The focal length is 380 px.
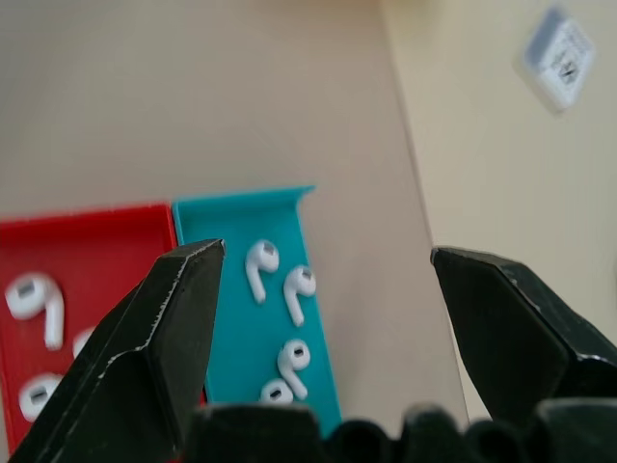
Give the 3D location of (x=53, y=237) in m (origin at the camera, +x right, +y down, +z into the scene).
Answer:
(-0.112, 0.004, 0.170)

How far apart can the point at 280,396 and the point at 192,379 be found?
14.6cm

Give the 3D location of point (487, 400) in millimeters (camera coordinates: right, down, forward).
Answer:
(38, 35, 77)

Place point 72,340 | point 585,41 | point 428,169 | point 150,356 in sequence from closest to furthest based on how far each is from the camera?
point 150,356
point 72,340
point 428,169
point 585,41

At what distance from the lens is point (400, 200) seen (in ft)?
0.895

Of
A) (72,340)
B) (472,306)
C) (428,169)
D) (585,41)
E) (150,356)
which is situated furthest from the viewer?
(585,41)

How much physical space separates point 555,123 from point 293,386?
0.353 metres

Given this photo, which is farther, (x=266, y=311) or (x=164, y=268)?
(x=266, y=311)

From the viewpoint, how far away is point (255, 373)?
0.205 m

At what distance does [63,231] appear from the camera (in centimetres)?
16.8

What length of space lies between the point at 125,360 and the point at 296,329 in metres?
0.166

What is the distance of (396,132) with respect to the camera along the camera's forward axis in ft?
0.925

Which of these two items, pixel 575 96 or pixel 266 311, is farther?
pixel 575 96

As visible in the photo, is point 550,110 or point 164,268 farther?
point 550,110

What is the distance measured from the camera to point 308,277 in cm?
21.9

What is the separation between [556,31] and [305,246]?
0.367m

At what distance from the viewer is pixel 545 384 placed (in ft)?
0.204

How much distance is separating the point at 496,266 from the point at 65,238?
6.92 inches

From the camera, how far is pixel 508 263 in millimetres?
76

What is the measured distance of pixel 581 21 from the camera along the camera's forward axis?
41.8 centimetres

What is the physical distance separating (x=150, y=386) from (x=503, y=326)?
2.51 inches

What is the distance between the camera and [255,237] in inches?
8.43

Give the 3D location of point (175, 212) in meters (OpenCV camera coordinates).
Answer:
(-0.060, -0.008, 0.179)
